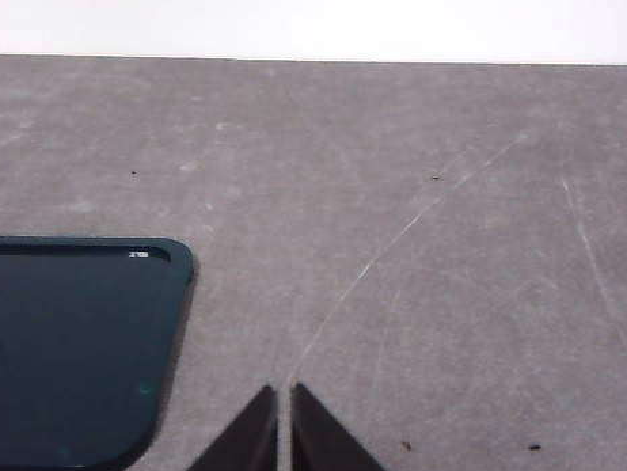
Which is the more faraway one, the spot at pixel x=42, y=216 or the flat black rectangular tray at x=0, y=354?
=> the spot at pixel x=42, y=216
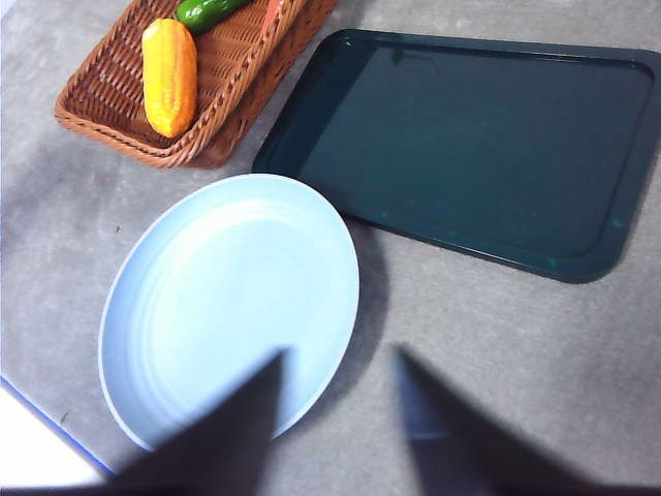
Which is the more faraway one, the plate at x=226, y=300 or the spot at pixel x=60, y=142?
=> the spot at pixel x=60, y=142
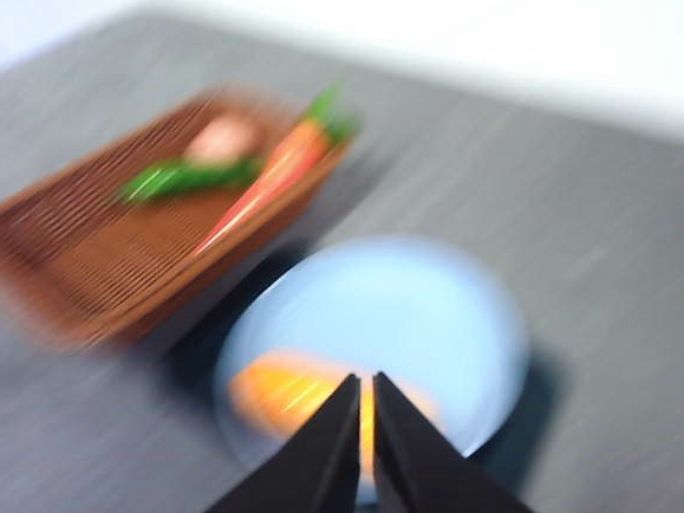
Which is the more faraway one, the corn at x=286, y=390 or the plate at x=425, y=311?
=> the plate
